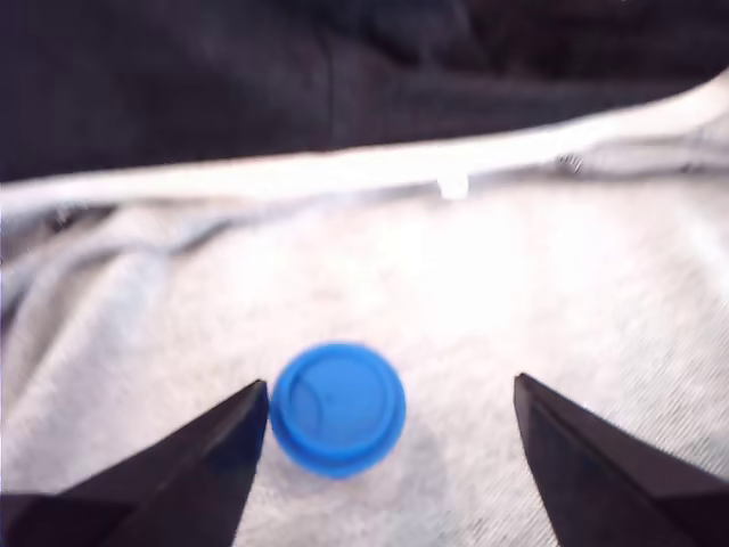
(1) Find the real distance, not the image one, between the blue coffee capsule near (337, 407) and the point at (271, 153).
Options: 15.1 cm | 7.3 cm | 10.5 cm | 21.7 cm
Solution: 10.5 cm
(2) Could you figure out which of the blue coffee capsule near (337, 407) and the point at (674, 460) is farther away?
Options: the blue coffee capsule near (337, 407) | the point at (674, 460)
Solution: the blue coffee capsule near (337, 407)
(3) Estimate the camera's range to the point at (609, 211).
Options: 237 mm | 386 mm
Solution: 237 mm
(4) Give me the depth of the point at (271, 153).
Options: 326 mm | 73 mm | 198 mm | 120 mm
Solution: 198 mm
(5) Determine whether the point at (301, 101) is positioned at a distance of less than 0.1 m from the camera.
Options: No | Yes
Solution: No
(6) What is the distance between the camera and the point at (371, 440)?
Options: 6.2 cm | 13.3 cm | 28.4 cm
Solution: 13.3 cm
